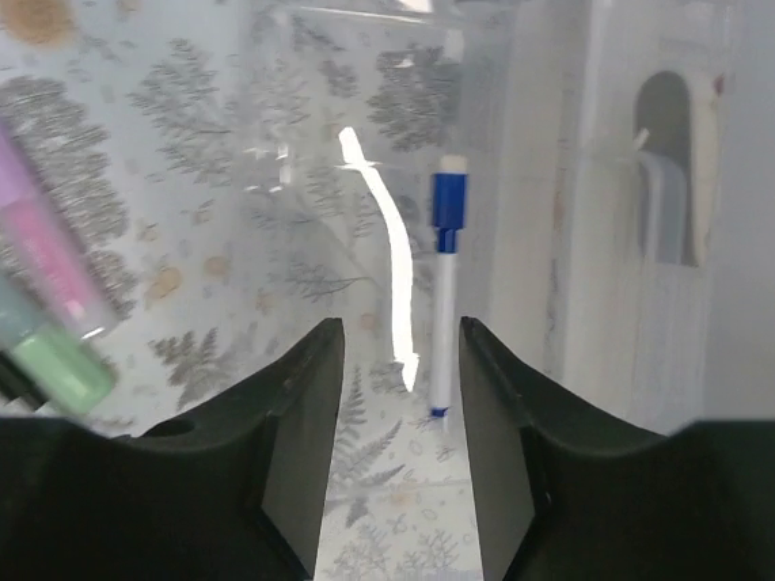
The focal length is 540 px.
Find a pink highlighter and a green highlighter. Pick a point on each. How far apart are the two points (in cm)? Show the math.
Pink highlighter: pixel (46, 249), depth ≈ 25.1 cm
Green highlighter: pixel (65, 369), depth ≈ 25.5 cm
Offset in the image plane ≈ 5.9 cm
Depth offset = 25.5 − 25.1 = 0.4 cm
Total distance = √(offset in the image plane² + depth offset²) = √(5.9² + 0.4²) = 5.9 cm
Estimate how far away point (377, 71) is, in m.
0.294
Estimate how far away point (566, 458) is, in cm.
4.8
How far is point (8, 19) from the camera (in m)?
0.251
